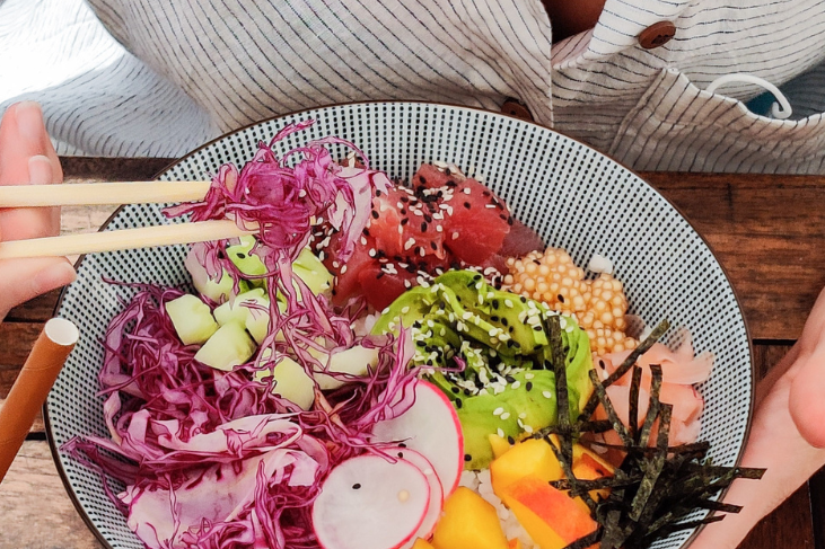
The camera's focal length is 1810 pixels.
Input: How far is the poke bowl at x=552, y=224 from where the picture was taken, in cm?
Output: Close to 60.9 cm.
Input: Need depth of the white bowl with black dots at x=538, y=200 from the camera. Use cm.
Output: Around 60.7 cm.
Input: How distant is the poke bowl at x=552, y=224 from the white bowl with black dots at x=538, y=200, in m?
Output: roughly 0.009 m
